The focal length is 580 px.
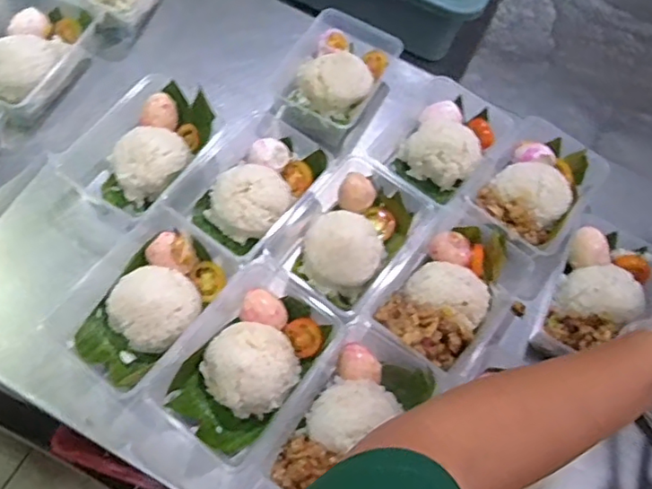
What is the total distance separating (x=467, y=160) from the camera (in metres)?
0.698

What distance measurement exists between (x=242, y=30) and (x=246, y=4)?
0.060 meters

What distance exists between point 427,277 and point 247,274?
18.7cm

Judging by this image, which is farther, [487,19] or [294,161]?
[487,19]

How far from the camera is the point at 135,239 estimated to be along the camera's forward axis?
629 millimetres

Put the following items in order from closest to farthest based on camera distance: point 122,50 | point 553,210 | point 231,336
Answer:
point 231,336 → point 553,210 → point 122,50

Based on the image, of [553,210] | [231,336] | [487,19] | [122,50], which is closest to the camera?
[231,336]

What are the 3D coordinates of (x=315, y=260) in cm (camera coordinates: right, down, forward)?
(-1.2, 1.7, 60.9)

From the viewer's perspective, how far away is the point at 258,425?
0.549 m

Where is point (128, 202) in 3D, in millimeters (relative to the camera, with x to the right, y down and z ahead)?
(-221, -47, 645)

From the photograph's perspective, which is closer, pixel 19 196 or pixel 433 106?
pixel 19 196

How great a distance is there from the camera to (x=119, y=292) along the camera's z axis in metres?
0.564

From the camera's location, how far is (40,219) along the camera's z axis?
24.91 inches

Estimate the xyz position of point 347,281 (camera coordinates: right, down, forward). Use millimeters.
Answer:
(22, 38, 606)

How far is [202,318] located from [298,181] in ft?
0.642

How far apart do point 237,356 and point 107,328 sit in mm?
145

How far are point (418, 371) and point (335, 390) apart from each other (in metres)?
0.082

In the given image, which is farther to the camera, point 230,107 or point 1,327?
point 230,107

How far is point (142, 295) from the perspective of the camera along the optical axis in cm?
55.3

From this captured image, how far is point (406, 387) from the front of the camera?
580 mm

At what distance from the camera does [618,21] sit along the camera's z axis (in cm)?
108.4

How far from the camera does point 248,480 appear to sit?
526mm
